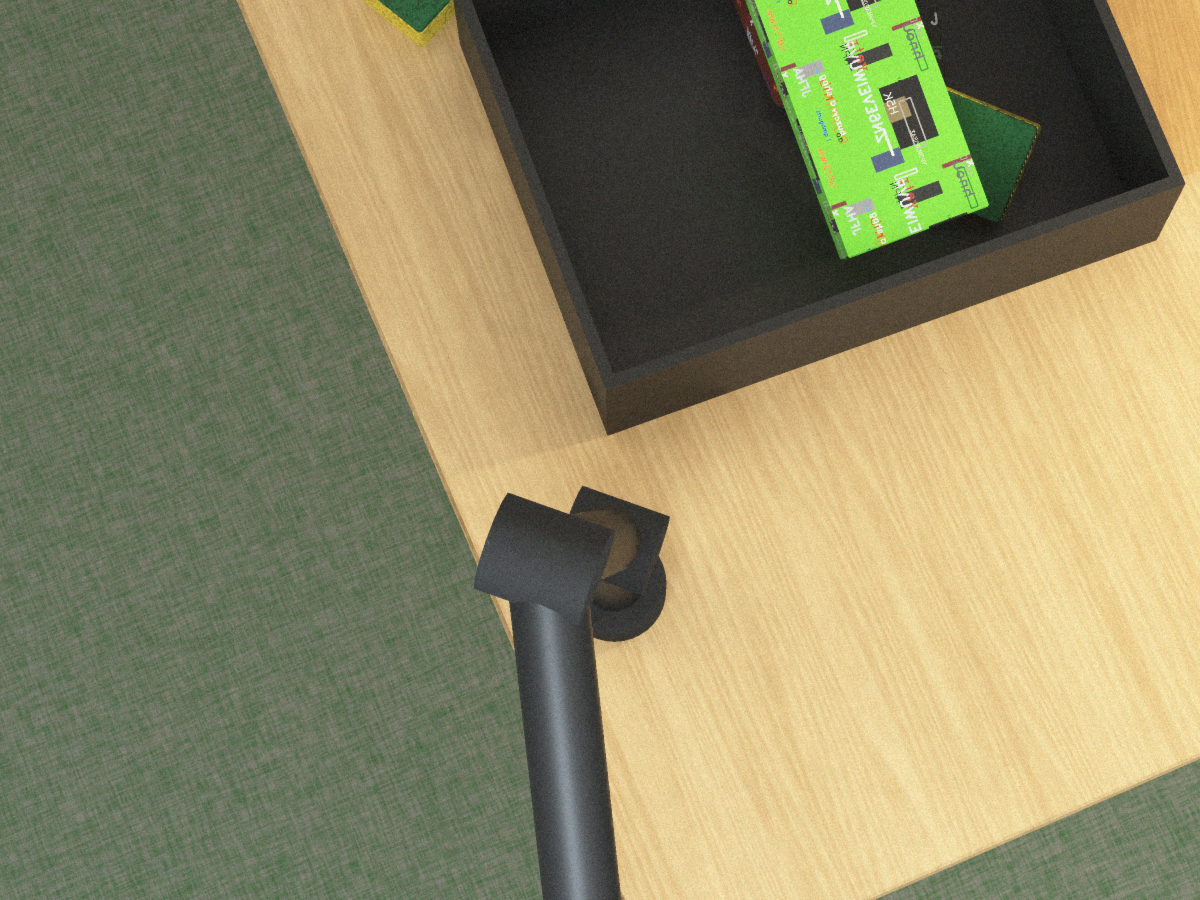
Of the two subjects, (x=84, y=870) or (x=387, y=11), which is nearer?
(x=387, y=11)

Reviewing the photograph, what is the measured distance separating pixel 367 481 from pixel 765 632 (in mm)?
751

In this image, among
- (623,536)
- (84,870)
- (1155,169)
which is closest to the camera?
(623,536)

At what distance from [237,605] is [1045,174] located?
90.9 cm

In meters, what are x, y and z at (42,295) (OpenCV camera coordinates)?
(-0.496, -0.138, 2.847)

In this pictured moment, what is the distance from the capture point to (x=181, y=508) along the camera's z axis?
279.9cm

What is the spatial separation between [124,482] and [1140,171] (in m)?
1.047

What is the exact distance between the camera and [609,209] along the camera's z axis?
7.204ft

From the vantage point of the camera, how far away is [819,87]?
2.084m

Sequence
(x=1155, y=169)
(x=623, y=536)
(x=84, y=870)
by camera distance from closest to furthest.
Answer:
1. (x=623, y=536)
2. (x=1155, y=169)
3. (x=84, y=870)

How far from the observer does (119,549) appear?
279.1cm

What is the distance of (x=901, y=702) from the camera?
2.114 m

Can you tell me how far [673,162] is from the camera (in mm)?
2204

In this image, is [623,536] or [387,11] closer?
[623,536]

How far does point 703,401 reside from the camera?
2164 mm

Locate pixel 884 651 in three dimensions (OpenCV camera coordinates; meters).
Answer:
(0.189, 0.134, 2.123)

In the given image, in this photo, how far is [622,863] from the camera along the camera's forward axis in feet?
6.860

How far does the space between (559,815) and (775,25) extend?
2.162 ft

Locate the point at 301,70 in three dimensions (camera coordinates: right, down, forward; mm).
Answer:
(-208, -264, 2227)

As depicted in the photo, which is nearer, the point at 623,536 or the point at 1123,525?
the point at 623,536

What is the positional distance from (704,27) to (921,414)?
1.028ft

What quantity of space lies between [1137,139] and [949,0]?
19.2cm

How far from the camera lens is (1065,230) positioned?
2.076 metres
